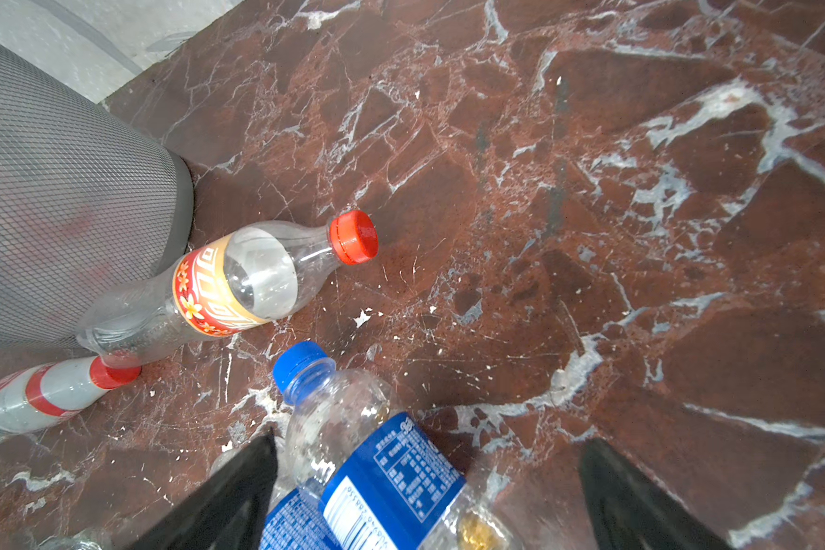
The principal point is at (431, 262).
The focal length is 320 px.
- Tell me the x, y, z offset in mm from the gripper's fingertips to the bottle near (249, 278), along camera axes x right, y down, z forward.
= (-102, -46, 93)
